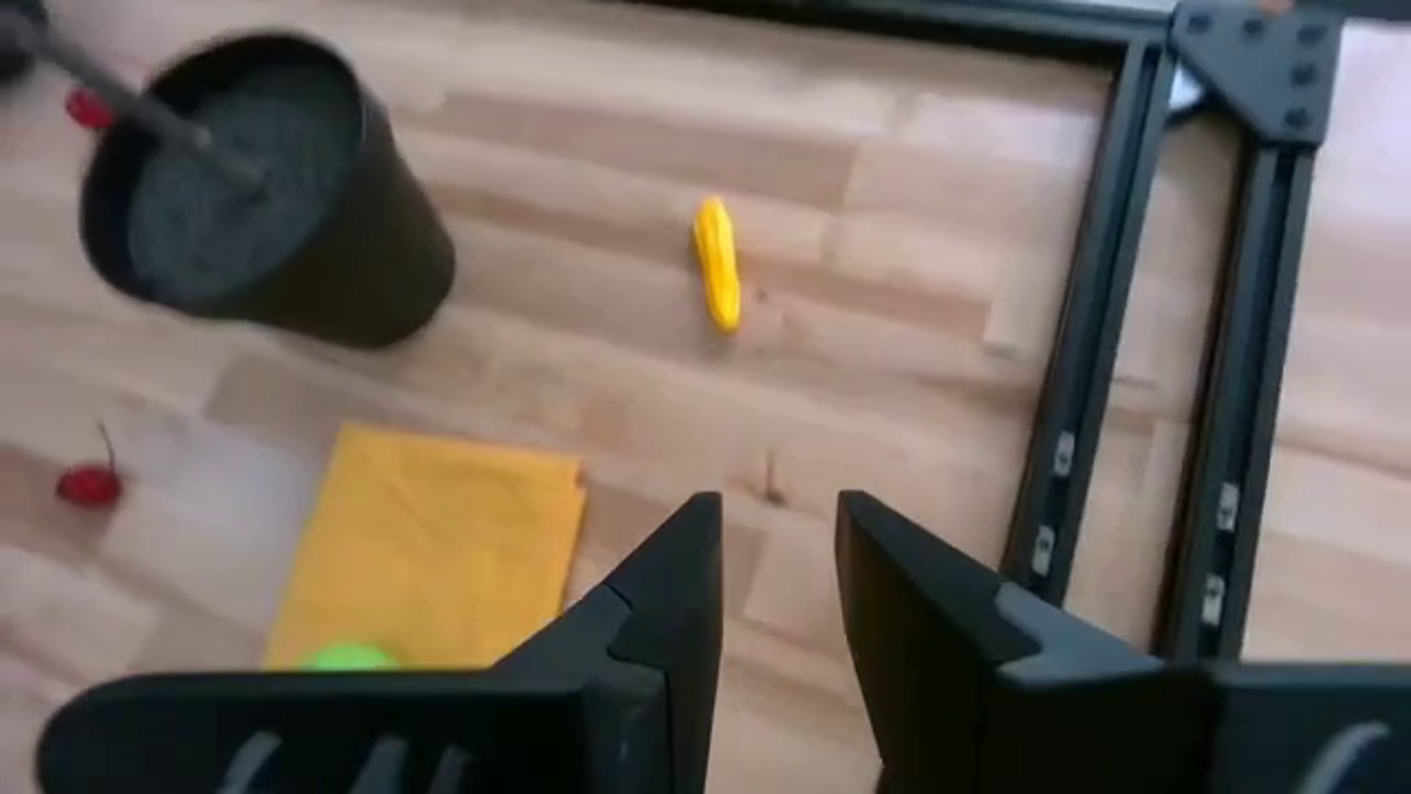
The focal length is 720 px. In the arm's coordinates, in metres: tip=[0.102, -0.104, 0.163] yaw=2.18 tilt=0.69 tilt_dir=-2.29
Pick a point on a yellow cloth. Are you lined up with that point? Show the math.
Yellow cloth: pixel (431, 548)
Where the gripper would land, going straight down: (839, 586)
Gap right in the image ≈ -0.170 m
Gap up in the image ≈ 0.016 m
Image right, in the arm's axes = (cos(yaw), sin(yaw)) = (cos(2.18), sin(2.18)) = (-0.572, 0.820)
Image up, in the arm's axes = (-sin(yaw), cos(yaw)) = (-0.820, -0.572)
Move = gap right · image right + gap up · image up = -0.170 · (-0.572, 0.820) + 0.016 · (-0.820, -0.572) = (0.084, -0.149) m
New position = tip + move = (0.102, -0.104) + (0.084, -0.149) = (0.186, -0.253) m
Length of the move = √(0.084² + (-0.149)²) = 0.171 m
Lined up (within 0.02 m)? 0.171 ≥ 0.02, so no
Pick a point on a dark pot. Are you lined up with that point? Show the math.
Dark pot: pixel (252, 188)
Where the gripper would land, going straight down: (839, 586)
Gap right in the image ≈ -0.216 m
Gap up in the image ≈ 0.147 m
Image right, in the arm's axes = (cos(yaw), sin(yaw)) = (cos(2.18), sin(2.18)) = (-0.572, 0.820)
Image up, in the arm's axes = (-sin(yaw), cos(yaw)) = (-0.820, -0.572)
Move = gap right · image right + gap up · image up = -0.216 · (-0.572, 0.820) + 0.147 · (-0.820, -0.572) = (0.003, -0.261) m
New position = tip + move = (0.102, -0.104) + (0.003, -0.261) = (0.105, -0.365) m
Length of the move = √(0.003² + (-0.261)²) = 0.261 m
Lined up (within 0.02 m)? 0.261 ≥ 0.02, so no
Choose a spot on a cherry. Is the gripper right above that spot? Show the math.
Cherry: pixel (91, 484)
Where the gripper would land, going straight down: (839, 586)
Gap right in the image ≈ -0.350 m
Gap up in the image ≈ 0.048 m
Image right, in the arm's axes = (cos(yaw), sin(yaw)) = (cos(2.18), sin(2.18)) = (-0.572, 0.820)
Image up, in the arm's axes = (-sin(yaw), cos(yaw)) = (-0.820, -0.572)
Move = gap right · image right + gap up · image up = -0.350 · (-0.572, 0.820) + 0.048 · (-0.820, -0.572) = (0.161, -0.314) m
New position = tip + move = (0.102, -0.104) + (0.161, -0.314) = (0.263, -0.418) m
Length of the move = √(0.161² + (-0.314)²) = 0.353 m
Lined up (within 0.02 m)? 0.353 ≥ 0.02, so no
